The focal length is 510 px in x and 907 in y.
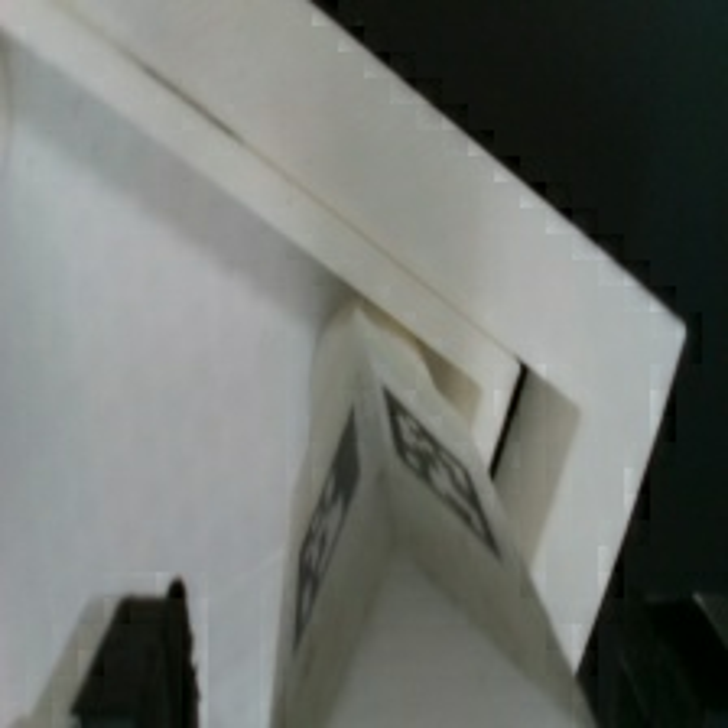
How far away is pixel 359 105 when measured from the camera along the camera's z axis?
0.363 feet

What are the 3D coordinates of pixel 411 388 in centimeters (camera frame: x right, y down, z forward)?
(0.9, 0.4, 10.8)

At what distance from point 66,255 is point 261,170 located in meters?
0.063

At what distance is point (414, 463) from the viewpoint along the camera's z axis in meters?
0.079

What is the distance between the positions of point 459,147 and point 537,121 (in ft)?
0.140

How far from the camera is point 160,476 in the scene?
0.149m

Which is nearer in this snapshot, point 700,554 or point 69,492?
point 69,492

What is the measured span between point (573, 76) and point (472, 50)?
0.029 m

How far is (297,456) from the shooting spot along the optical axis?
0.499 ft

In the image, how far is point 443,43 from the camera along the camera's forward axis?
139mm

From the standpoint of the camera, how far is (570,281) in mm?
121

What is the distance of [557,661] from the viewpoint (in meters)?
0.069

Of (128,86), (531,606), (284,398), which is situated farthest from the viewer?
(284,398)

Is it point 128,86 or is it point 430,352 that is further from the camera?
point 430,352

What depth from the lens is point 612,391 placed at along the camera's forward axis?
0.126 metres

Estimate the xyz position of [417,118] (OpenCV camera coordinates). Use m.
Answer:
(0.010, -0.029, 0.112)

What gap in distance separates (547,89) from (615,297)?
0.134ft

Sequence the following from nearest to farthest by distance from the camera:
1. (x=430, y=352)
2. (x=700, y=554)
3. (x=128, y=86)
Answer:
(x=128, y=86) < (x=430, y=352) < (x=700, y=554)

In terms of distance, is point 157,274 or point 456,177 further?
point 157,274

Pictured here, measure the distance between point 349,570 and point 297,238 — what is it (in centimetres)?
5.8

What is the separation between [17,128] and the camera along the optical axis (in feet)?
0.429

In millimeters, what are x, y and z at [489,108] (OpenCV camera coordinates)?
(33, -39, 142)

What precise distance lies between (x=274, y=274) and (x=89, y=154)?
0.164ft
